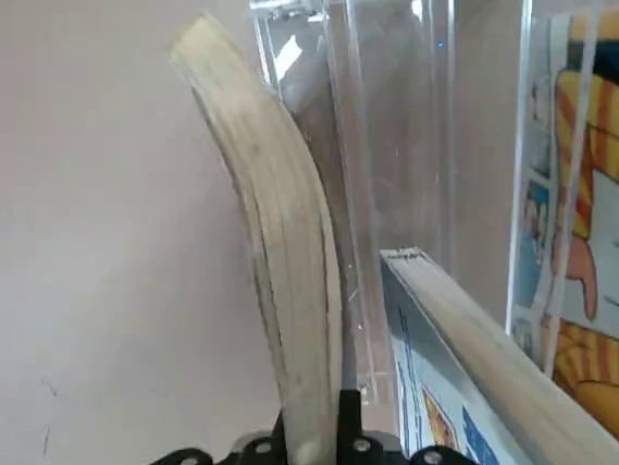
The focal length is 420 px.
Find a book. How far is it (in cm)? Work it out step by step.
Pixel: (267, 157)
Endpoints: (221, 27), (336, 456)
Span in pixels = sqrt((336 - 221)^2 + (456 - 27)^2) = 444 px
Actual span ≈ 11.8 cm
Depth = focal length * actual span / span in pixels = 420 * 11.8 / 444 = 11.2 cm
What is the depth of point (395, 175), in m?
0.312
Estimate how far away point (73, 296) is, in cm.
35.3
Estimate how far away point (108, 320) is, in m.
0.365
